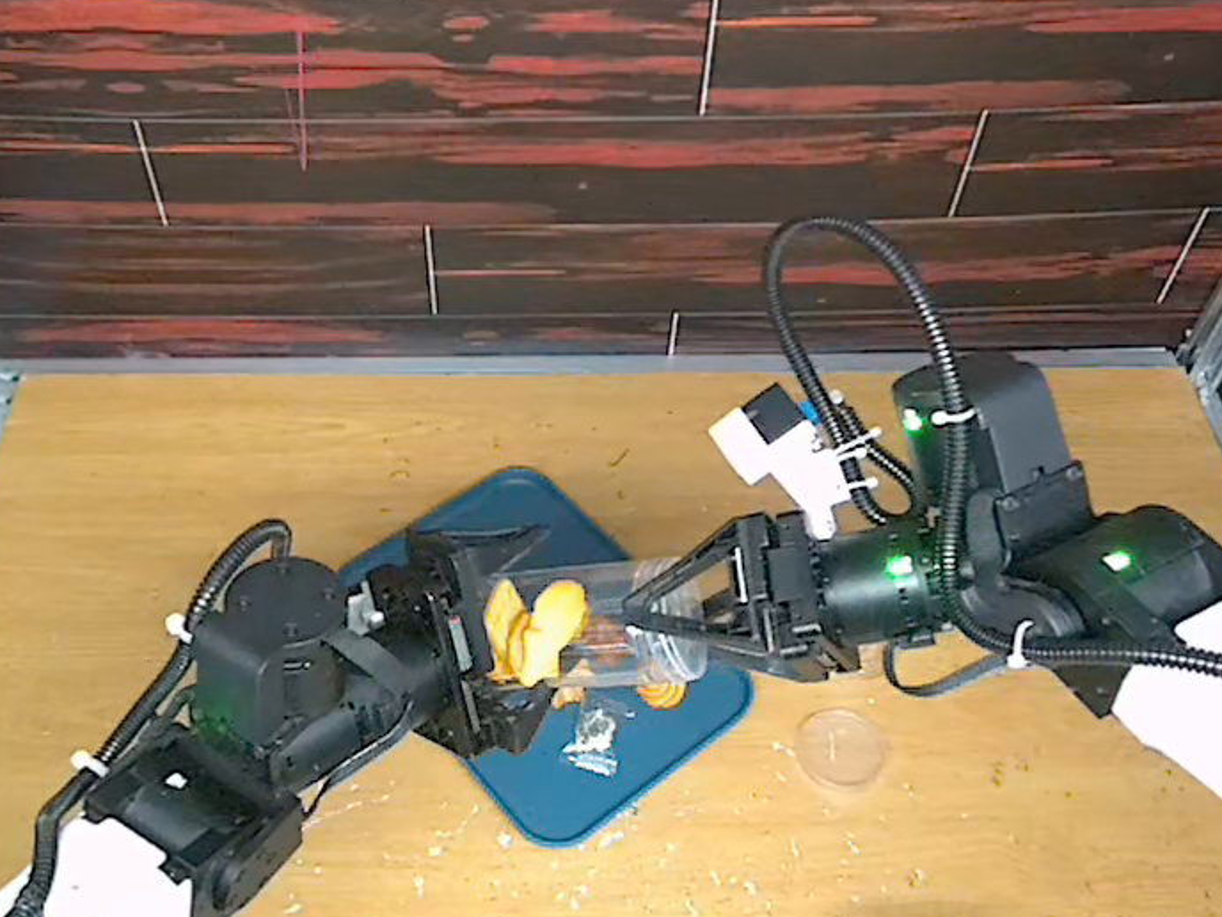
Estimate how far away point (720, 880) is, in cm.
91.0
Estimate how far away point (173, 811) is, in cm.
58.4
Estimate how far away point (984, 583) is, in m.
0.574
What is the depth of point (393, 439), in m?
1.172
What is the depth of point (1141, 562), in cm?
53.9
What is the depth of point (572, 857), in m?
0.920
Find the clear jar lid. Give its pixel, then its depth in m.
(841, 747), 0.973 m
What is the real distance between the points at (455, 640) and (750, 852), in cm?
36.9
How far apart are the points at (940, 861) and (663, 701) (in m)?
0.225
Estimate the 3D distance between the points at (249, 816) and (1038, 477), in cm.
38.6
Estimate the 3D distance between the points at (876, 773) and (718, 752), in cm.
11.7
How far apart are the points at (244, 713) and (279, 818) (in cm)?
5.5
